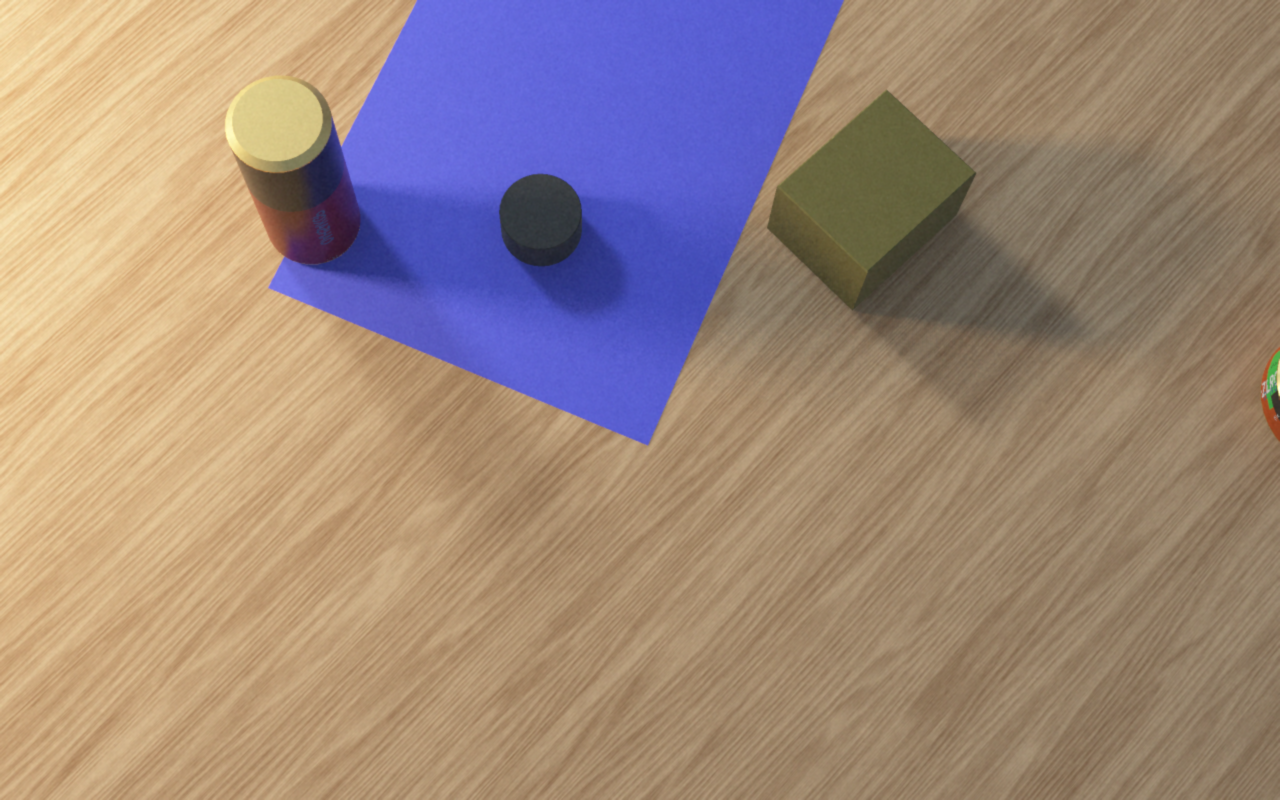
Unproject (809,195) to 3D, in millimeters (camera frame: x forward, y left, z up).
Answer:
(1013, -91, 110)

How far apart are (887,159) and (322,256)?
1.035 feet

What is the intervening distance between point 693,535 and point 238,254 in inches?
11.85

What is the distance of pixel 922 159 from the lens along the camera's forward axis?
1.021 m

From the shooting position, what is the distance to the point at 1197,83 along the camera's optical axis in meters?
1.106

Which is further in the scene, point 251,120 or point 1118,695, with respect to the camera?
point 1118,695

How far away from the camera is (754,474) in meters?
1.028

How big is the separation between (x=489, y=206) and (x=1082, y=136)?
347 millimetres

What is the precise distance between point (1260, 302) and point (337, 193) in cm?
51.9

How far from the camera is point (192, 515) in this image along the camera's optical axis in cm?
101.3

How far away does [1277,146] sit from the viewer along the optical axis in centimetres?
109.5

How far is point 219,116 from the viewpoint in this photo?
1.082 meters

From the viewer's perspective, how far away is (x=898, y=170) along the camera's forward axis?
1.018m

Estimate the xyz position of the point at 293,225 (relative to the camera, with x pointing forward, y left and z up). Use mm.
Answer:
(998, 184, 93)

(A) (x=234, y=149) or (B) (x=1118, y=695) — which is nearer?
(A) (x=234, y=149)

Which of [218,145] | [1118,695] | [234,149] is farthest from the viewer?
[218,145]

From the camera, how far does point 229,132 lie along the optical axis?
936 millimetres
